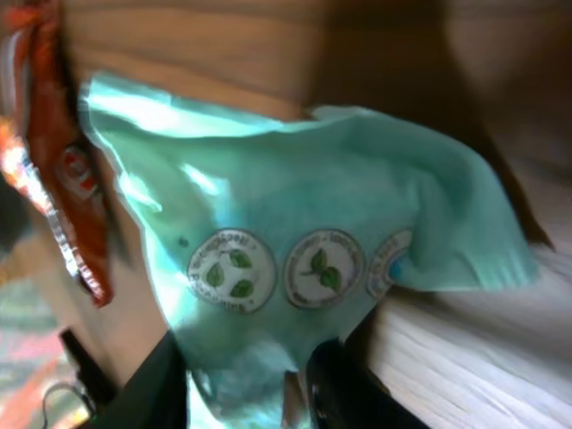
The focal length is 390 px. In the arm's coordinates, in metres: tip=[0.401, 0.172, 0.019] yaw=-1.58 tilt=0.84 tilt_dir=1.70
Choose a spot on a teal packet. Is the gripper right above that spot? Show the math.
Teal packet: at (298, 215)
Where the gripper would land: (320, 293)
Offset right in the image ≈ 0.007 m, after correcting for the viewing angle (in raw pixels, the point is left of the landing spot)
Offset up in the image ≈ 0.038 m
Image right, in the arm's axes = (cos(yaw), sin(yaw)) = (cos(-1.58), sin(-1.58)) = (-0.009, -1.000)
Image up, in the arm's axes = (-sin(yaw), cos(yaw)) = (1.000, -0.009)
Move = offset right · image right + offset up · image up = 0.007 · (-0.009, -1.000) + 0.038 · (1.000, -0.009) = (0.038, -0.007) m
Target = tip + move = (0.401, 0.172) + (0.038, -0.007) = (0.439, 0.165) m
Length of the move = √(0.038² + (-0.007)²) = 0.039 m
Lined up (within 0.02 m)? 0.039 ≥ 0.02, so no
